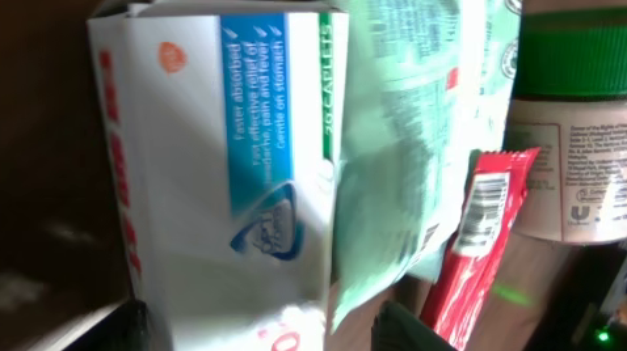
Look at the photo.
Input: What left-right and up-down translation of the end effector aligns it with the green-lidded jar at pixel (x=592, y=93), leaving depth alone? I need it in inches. Format: JSON Count right and down as positive.
Output: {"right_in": 4.6, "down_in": -1.3}
Input: left/right distance from the fingertips to the box at pixel (x=219, y=68)
I need it in inches. Format: JSON Use signs: + is right.
Output: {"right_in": -0.2}
Input: I want to know how far the box at pixel (x=219, y=68) is from the camera. I need it in inches. Format: JSON
Output: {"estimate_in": 2.8}
Input: If we only count the gripper's forward direction, how far is the green-lidded jar at pixel (x=592, y=93) from the fingertips? I need it in inches. Format: JSON
Output: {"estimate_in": 2.8}
